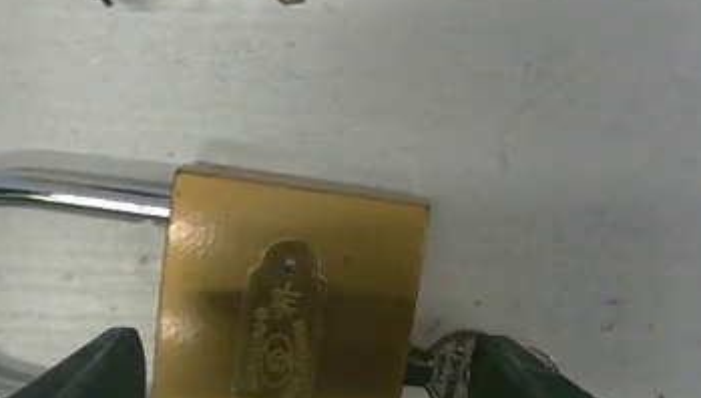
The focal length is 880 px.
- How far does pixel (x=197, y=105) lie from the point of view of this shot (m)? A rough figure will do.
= 0.18
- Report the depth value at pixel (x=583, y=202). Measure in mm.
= 179
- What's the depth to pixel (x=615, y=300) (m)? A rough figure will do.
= 0.18
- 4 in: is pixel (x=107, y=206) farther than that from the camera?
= Yes
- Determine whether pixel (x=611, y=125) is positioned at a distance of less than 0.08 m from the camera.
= No
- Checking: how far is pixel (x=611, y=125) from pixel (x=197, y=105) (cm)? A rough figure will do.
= 8
